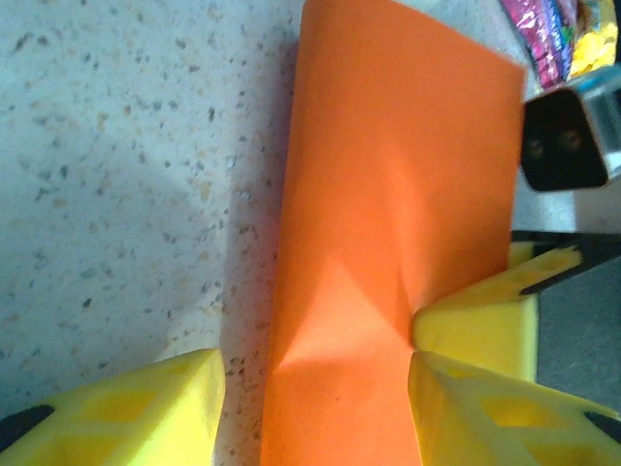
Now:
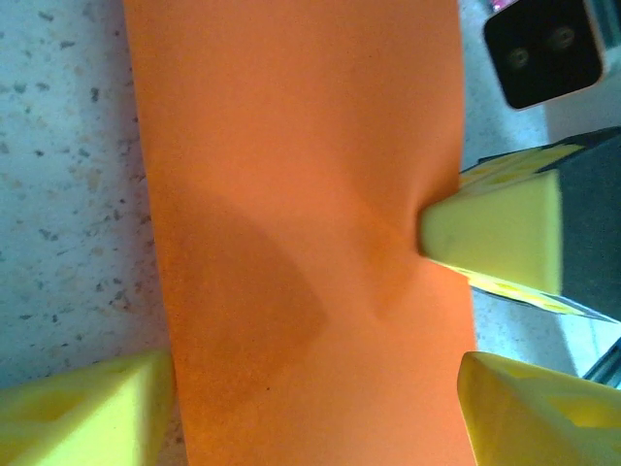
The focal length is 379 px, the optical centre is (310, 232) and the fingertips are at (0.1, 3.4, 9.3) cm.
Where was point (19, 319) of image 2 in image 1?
[143, 312]
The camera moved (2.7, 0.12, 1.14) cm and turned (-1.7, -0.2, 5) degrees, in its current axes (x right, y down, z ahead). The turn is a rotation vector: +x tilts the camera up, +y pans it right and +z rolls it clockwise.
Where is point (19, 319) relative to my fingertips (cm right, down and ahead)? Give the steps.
Same point in image 1: (143, 312)
Lens distortion: small
With the camera's turn undone = (143, 312) rotated by (1.7, 0.2, -5) degrees = (153, 314)
Parallax in x = 153 − 19 = 134 px
Pixels from centre = 153 − 310 = -157 px
Depth = (focal length × move right − pixels from centre × move ahead) ÷ parallax = (379 × 2.7 − (-157) × 1.14) ÷ 134 = (1023.3 − (-178.98)) ÷ 134 = 1202.28 ÷ 134 = 9.0 cm
Right of the camera = (x − centre x) × depth ÷ focal length = (19 − 310) × 9.0 ÷ 379 = -6.9 cm
Down from the camera = (y − centre y) × depth ÷ focal length = (319 − 232) × 9.0 ÷ 379 = 2.1 cm
From the fingertips = (right, down, depth) − fingertips = (-6.9, 2.1, 9.0) − (0.1, 3.4, 9.3) = (-7.0, -1.3, -0.3) cm
If I closed now, would that point be between the fingertips? no
